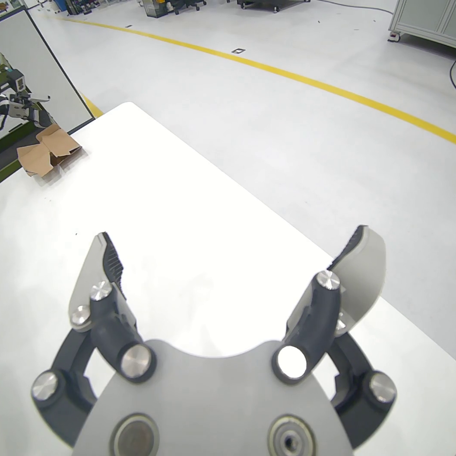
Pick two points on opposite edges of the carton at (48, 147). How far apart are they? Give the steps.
Physical size: about 14.5 cm
Opposite edges: (22, 167), (67, 134)
Apparent size = sqrt((67 - 22)^2 + (167 - 134)^2) = 56 px
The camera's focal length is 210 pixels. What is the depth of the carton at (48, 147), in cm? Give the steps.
Depth = focal length * physical size / apparent size = 210 * 14.5 / 56 = 54.4 cm
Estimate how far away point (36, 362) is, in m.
0.305
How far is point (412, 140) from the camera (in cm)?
123.4
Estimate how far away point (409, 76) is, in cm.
162.6
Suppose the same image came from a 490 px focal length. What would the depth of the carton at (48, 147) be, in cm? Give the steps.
Depth = focal length * physical size / apparent size = 490 * 14.5 / 56 = 126.9 cm
